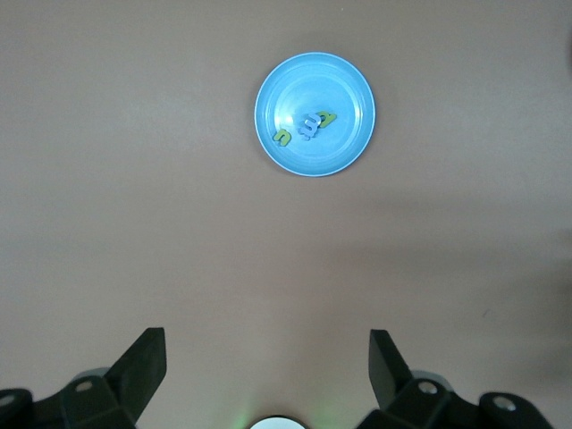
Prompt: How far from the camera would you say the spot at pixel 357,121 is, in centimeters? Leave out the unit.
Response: 58.6

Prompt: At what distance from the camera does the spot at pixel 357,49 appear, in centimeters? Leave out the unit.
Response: 57.3

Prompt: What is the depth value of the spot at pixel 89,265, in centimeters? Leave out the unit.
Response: 66.7

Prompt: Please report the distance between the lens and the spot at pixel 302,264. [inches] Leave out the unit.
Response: 25.5

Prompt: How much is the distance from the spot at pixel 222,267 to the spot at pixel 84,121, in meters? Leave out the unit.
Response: 0.361

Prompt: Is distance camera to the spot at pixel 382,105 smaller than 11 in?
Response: no

